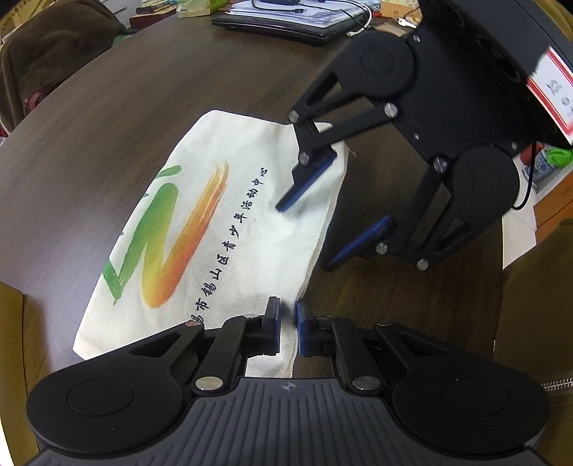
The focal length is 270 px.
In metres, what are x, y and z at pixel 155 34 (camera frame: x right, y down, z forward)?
(-0.292, -0.458, 0.406)

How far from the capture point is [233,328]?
0.093 m

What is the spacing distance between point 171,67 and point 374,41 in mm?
356

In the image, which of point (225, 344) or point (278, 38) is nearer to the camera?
point (225, 344)

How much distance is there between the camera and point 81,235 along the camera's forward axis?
0.190 meters

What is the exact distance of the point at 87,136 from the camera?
24.8cm

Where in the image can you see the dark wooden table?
(125, 89)

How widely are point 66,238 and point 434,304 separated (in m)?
0.325

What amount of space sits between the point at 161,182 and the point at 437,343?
232 millimetres

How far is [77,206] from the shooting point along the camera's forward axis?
20.3cm

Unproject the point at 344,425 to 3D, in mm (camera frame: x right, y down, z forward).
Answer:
(12, 38, 45)

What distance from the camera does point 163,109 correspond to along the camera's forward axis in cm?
26.8

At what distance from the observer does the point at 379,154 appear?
250mm

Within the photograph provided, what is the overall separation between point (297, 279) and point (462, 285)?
14.4cm

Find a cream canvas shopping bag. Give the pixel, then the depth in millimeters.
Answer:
(214, 229), 200 millimeters

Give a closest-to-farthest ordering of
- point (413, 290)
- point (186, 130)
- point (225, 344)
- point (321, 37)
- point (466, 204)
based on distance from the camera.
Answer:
1. point (225, 344)
2. point (466, 204)
3. point (413, 290)
4. point (186, 130)
5. point (321, 37)

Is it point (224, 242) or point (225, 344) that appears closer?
point (225, 344)

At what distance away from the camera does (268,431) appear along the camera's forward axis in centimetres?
4.4

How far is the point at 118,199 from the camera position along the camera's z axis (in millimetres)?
208
